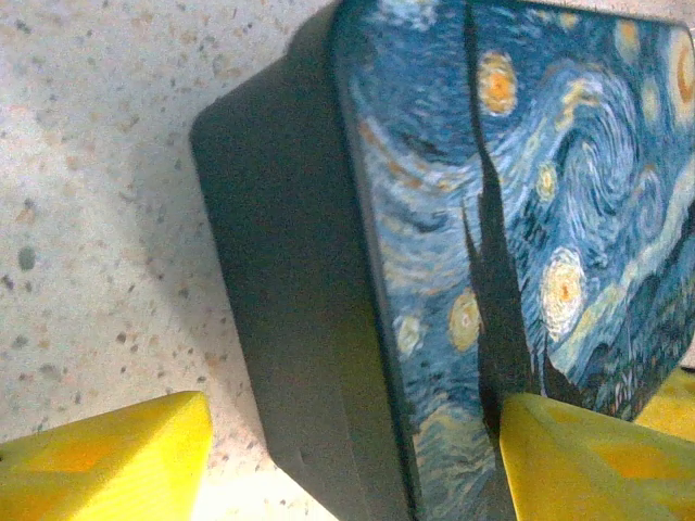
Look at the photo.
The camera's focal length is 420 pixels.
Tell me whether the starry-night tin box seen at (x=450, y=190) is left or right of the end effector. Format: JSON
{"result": "right"}
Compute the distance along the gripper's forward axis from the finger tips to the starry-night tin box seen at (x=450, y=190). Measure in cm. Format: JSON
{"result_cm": 0.6}
